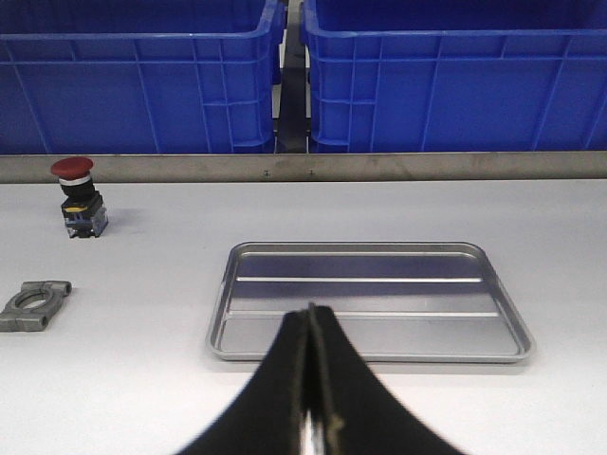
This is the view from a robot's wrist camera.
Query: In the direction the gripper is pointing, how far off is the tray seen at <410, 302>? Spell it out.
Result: ten inches
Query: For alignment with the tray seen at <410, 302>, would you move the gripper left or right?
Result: right
